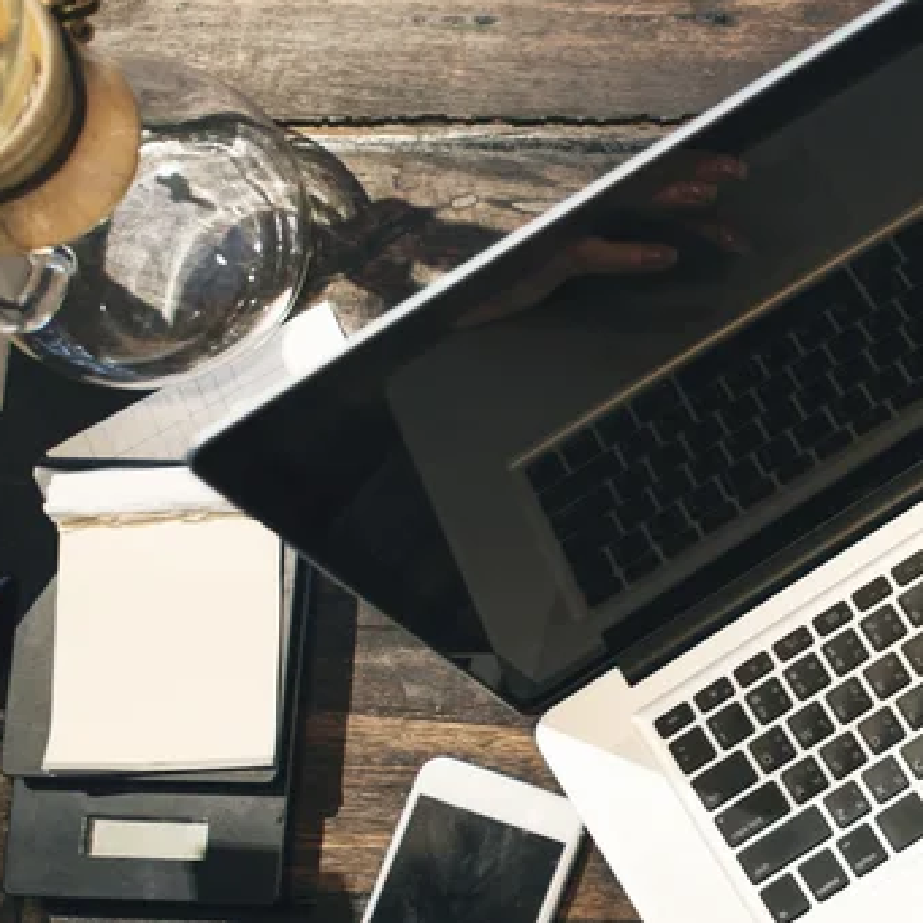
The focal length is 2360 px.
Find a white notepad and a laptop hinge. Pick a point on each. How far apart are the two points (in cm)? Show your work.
White notepad: at (161, 626), depth ≈ 102.1 cm
Laptop hinge: at (894, 499), depth ≈ 98.6 cm
Gap in the image plane ≈ 31.7 cm
Depth gap = 102.1 − 98.6 = 3.5 cm
Straight-line distance = √(gap in the image plane² + depth gap²) = √(31.7² + 3.5²) = 31.9 cm
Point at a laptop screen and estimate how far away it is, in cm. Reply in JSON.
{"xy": [756, 315], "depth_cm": 88.5}
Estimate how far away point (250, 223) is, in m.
1.042
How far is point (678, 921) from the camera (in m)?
0.974
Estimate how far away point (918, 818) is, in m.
0.968
